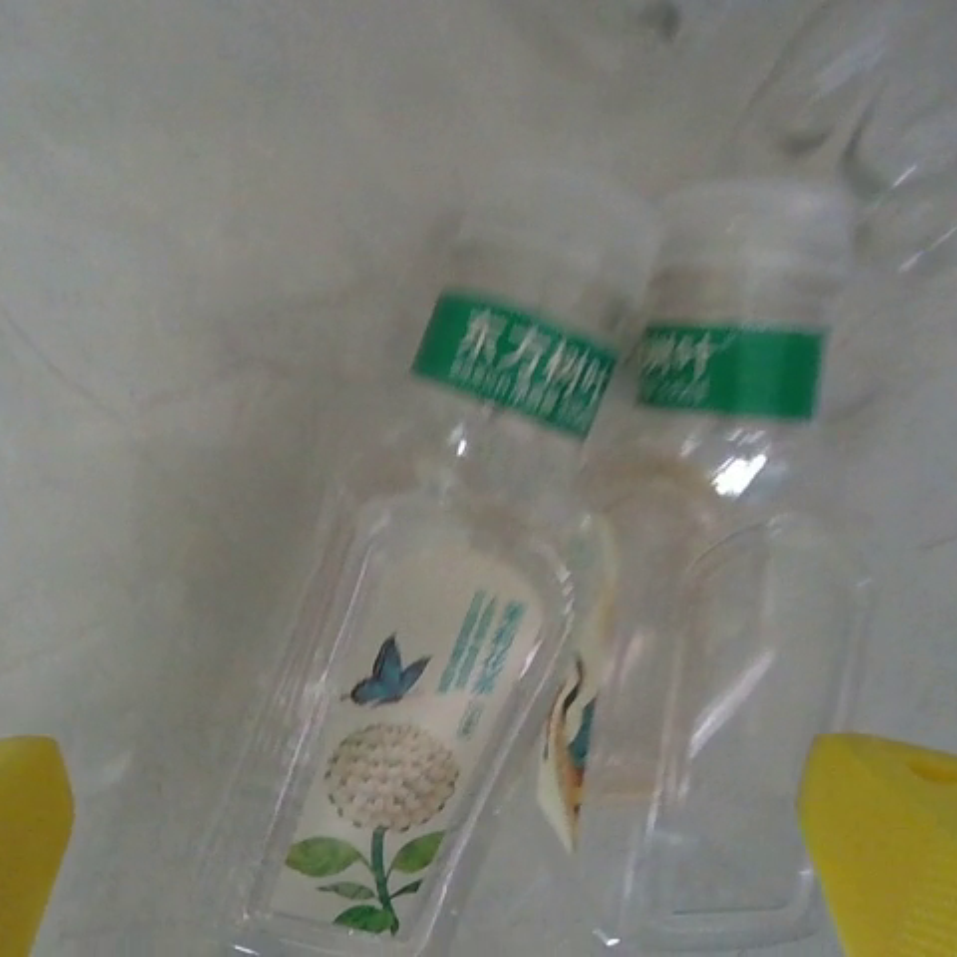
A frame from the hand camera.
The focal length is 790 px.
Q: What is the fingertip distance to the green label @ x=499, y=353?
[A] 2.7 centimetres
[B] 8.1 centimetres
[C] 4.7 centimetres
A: [B]
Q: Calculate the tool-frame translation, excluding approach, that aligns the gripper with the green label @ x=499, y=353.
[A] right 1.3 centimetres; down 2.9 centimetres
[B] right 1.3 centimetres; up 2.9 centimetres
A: [B]
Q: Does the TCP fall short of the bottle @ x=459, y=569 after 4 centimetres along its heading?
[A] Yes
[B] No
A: [A]
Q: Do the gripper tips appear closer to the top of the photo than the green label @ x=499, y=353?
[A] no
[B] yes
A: [A]
